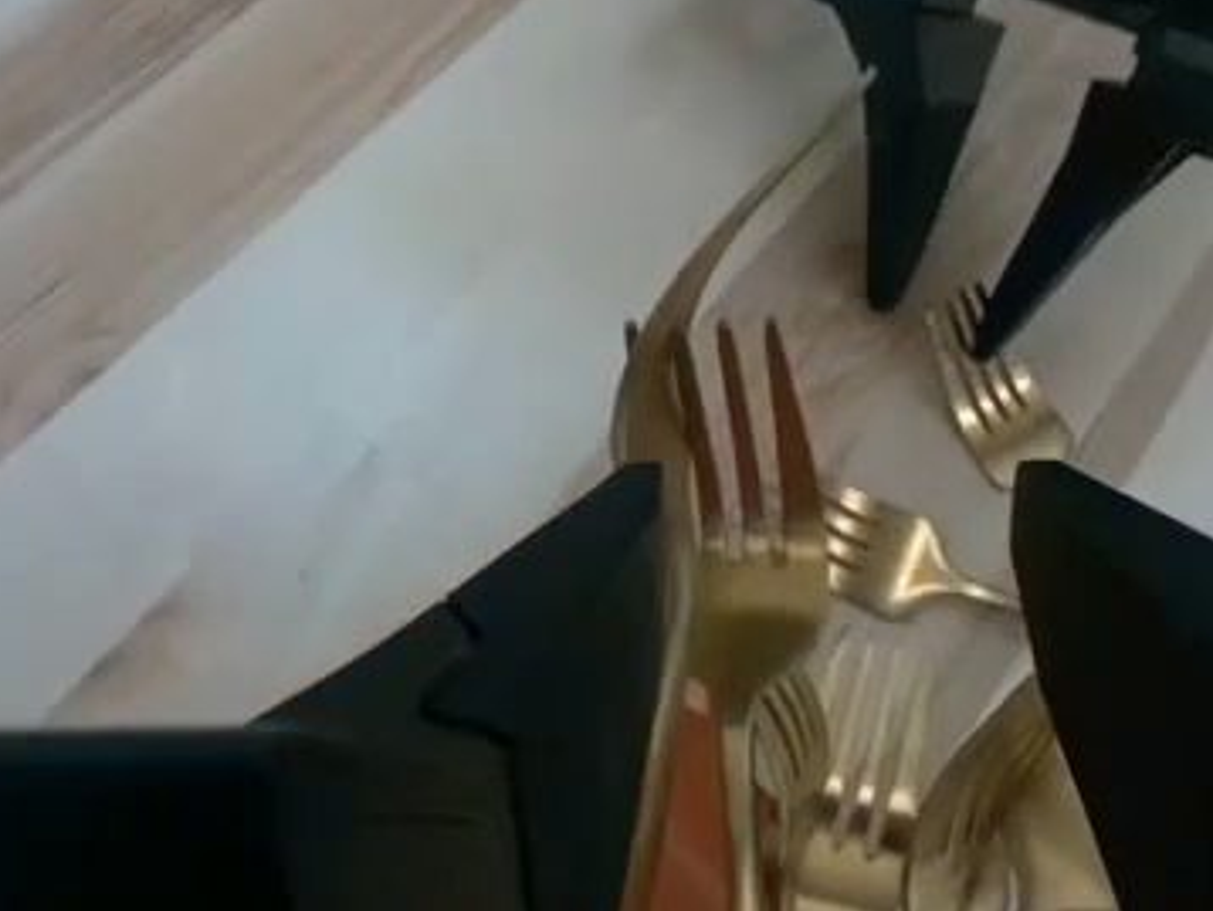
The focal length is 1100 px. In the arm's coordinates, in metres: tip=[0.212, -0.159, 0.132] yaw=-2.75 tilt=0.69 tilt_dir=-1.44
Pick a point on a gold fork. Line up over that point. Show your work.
Gold fork: at (892, 570)
Where the gripper would land: (656, 605)
Offset right in the image ≈ 0.055 m
Offset up in the image ≈ 0.009 m
Image right, in the arm's axes = (cos(yaw), sin(yaw)) = (cos(-2.75), sin(-2.75)) = (-0.924, -0.382)
Image up, in the arm's axes = (-sin(yaw), cos(yaw)) = (0.382, -0.924)
Move = offset right × image right + offset up × image up = 0.055 × (-0.924, -0.382) + 0.009 × (0.382, -0.924) = (-0.047, -0.029) m
Goal = tip + move = (0.212, -0.159) + (-0.047, -0.029) = (0.165, -0.188) m
Distance to move = √((-0.047)² + (-0.029)²) = 0.055 m
Lined up to begin with (within 0.02 m)? 0.055 ≥ 0.02, so no
